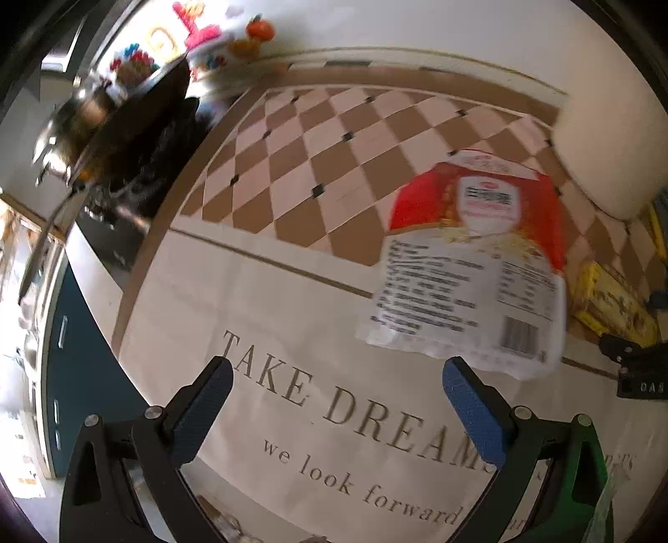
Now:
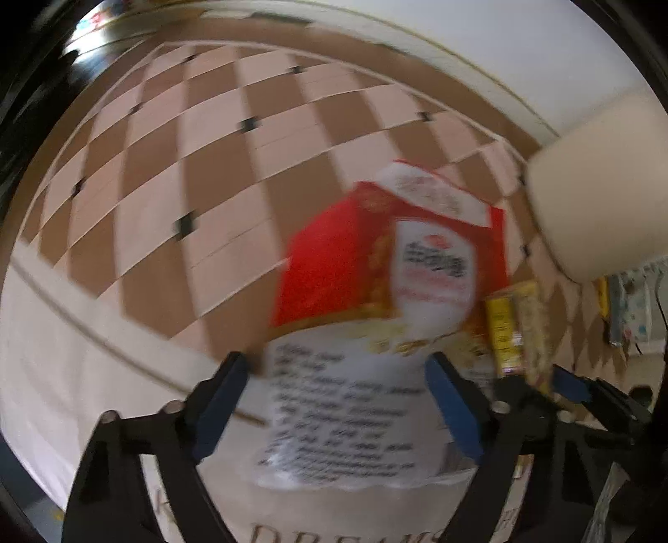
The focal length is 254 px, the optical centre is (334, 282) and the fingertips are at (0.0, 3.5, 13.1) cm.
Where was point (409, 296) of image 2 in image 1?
[470, 214]
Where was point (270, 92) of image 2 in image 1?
[357, 116]
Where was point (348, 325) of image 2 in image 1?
[431, 230]
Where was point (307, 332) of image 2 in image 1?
[406, 234]
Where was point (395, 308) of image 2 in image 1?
[460, 221]
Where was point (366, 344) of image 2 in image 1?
[442, 239]
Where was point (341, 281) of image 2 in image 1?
[426, 207]
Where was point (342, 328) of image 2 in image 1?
[427, 231]
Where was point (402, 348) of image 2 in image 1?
[464, 239]
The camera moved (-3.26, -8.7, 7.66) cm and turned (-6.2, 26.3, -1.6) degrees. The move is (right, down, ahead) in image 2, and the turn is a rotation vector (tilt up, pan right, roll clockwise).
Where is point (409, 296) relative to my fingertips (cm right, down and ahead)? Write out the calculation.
Match in image 1: (470, 214)
Lens distortion: too large to triangulate
Depth ≈ 12.7 cm
Right of the camera = (x − centre x) × depth ÷ focal length = (409 − 334) × 12.7 ÷ 254 = 3.8 cm
Down from the camera = (y − centre y) × depth ÷ focal length = (296 − 282) × 12.7 ÷ 254 = 0.7 cm
Offset = (right, down, depth) − fingertips = (3.8, 0.7, 12.7) − (0.0, 3.5, 13.1) = (3.8, -2.8, -0.4) cm
Would closing now pinch that exact spot? no
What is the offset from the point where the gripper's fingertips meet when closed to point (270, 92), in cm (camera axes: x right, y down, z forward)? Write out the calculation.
Match in image 1: (357, 116)
Lens distortion: too large to triangulate
Depth ≈ 15.7 cm
Right of the camera ≈ -5.1 cm
Down from the camera ≈ -15.3 cm
Offset = (right, down, depth) − fingertips = (-5.1, -15.3, 15.7) − (0.0, 3.5, 13.1) = (-5.1, -18.8, 2.6) cm
Would closing now pinch that exact spot? no
